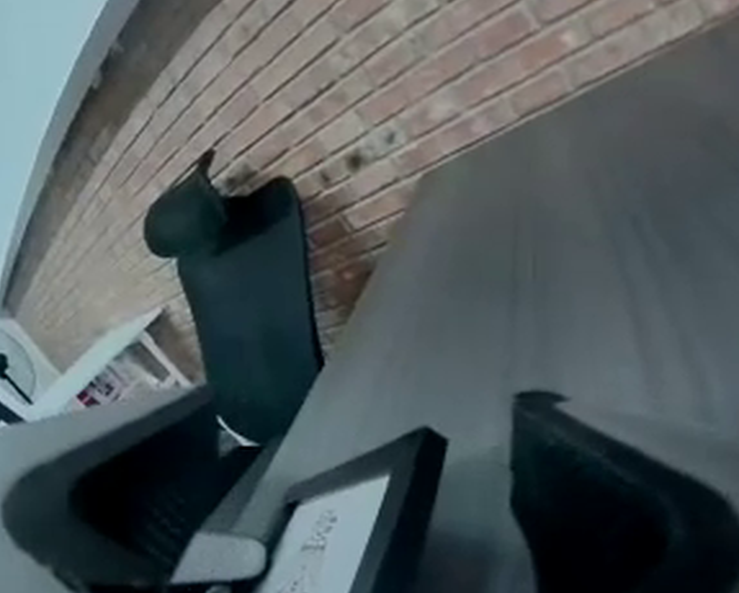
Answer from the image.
[INFO] estimated 3D distance, the surface at (189, 217) to the surface at (554, 313): 29.7 inches
[INFO] measured depth of the surface at (323, 104): 27.5 inches
[INFO] point-to-point distance the surface at (444, 483)–the surface at (240, 21): 32.5 inches
